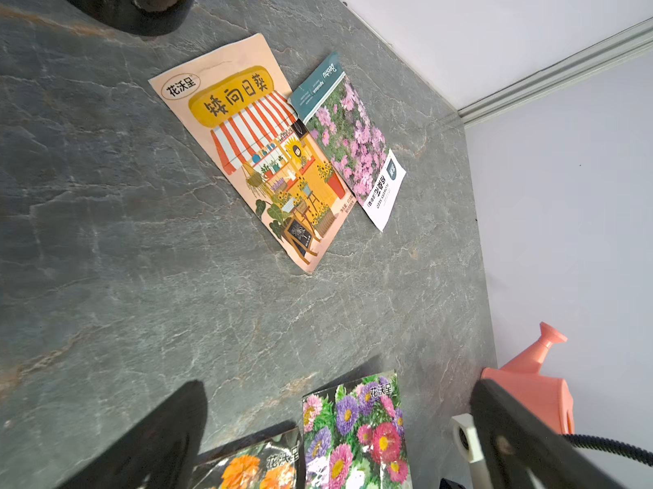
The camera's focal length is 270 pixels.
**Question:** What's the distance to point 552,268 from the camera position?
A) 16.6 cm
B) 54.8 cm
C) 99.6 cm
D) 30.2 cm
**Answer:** B

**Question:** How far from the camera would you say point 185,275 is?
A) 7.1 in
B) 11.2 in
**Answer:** A

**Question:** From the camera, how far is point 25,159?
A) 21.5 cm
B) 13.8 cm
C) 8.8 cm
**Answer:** B

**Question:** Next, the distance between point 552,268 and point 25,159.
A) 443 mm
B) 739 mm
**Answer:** B

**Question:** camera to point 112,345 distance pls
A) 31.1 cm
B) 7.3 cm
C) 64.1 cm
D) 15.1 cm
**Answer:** D

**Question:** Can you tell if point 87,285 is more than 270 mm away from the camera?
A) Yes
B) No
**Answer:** B

